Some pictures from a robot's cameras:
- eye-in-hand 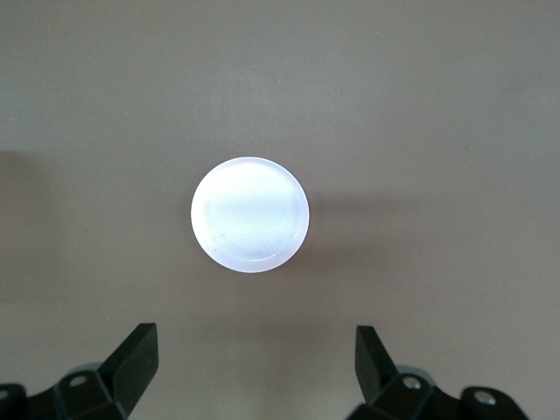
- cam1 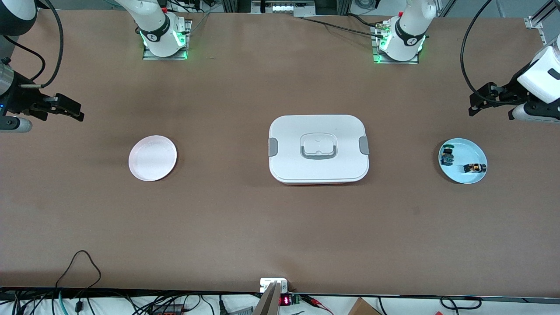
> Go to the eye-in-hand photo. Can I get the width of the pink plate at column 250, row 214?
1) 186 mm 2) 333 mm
1)
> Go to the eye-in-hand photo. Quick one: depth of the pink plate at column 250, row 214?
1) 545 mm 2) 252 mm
1)
